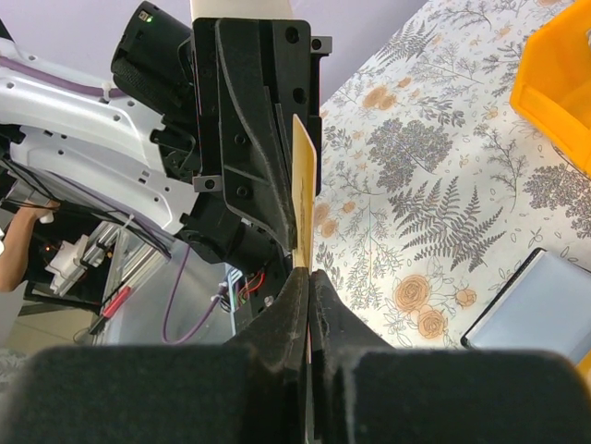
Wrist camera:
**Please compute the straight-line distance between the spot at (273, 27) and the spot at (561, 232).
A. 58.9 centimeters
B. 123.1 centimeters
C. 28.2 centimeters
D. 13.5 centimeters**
C

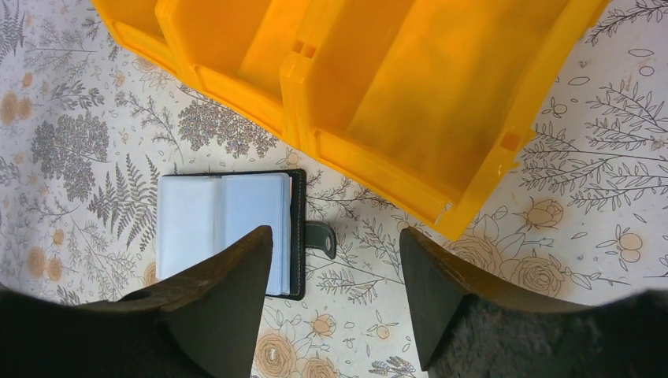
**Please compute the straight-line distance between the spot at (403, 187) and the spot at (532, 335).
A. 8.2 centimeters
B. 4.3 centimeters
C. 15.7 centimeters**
C

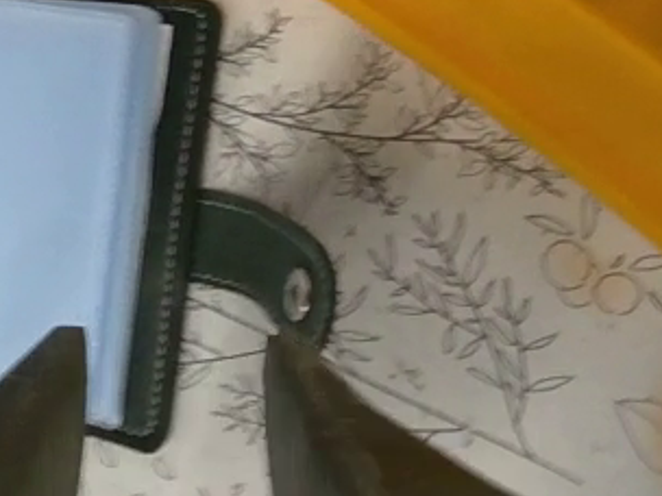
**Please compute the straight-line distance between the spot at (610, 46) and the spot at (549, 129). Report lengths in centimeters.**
1.8 centimeters

